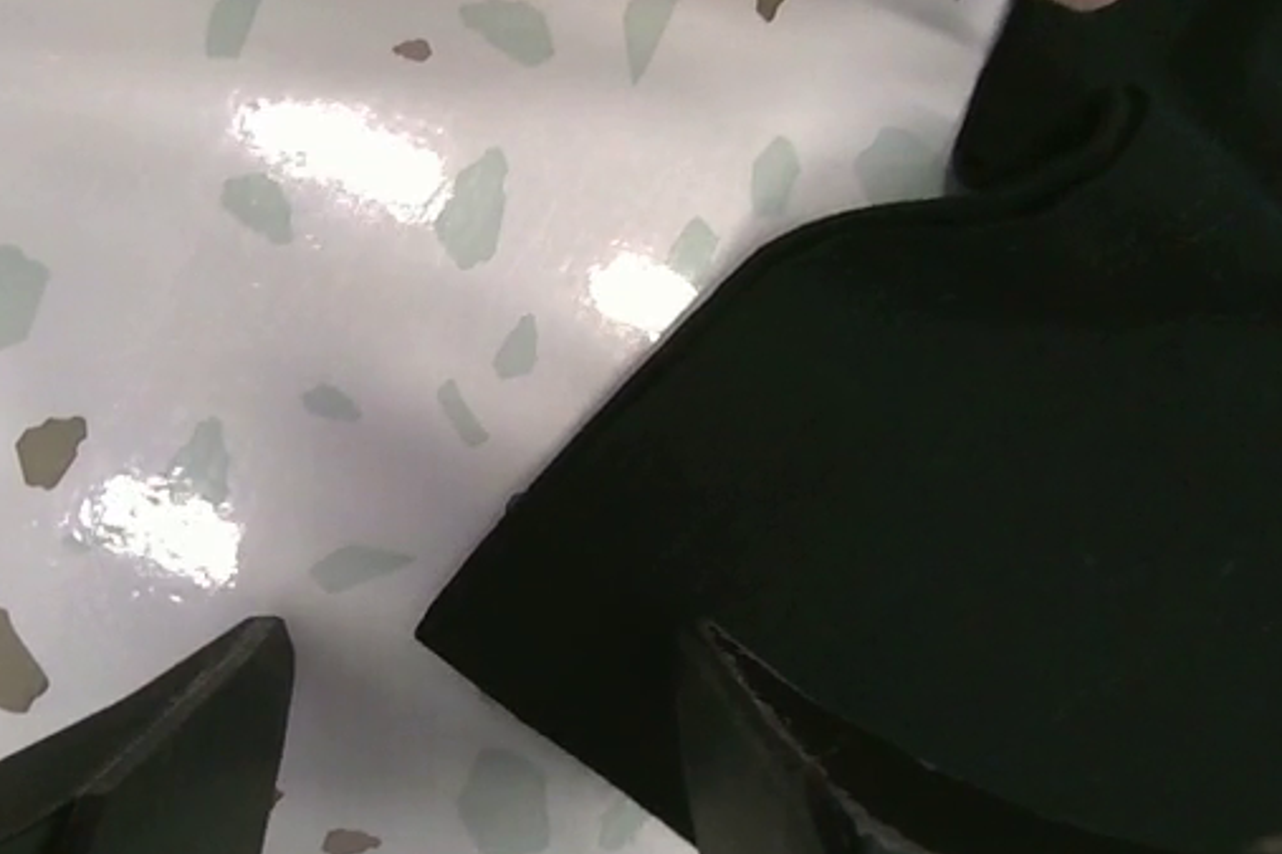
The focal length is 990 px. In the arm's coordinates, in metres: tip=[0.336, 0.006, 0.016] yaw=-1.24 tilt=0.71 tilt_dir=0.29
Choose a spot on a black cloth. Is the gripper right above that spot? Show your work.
Black cloth: at (982, 453)
Spot straight below the gripper: (480, 634)
Error right in the image ≈ 0.077 m
Error up in the image ≈ 0.028 m
Image right, in the arm's axes = (cos(yaw), sin(yaw)) = (cos(-1.24), sin(-1.24)) = (0.325, -0.946)
Image up, in the arm's axes = (-sin(yaw), cos(yaw)) = (0.946, 0.325)
Move = error right × image right + error up × image up = 0.077 × (0.325, -0.946) + 0.028 × (0.946, 0.325) = (0.052, -0.064) m
New position = tip + move = (0.336, 0.006) + (0.052, -0.064) = (0.388, -0.058) m
Distance to move = √(0.052² + (-0.064)²) = 0.082 m
Lined up (within 0.02 m)? 0.082 ≥ 0.02, so no
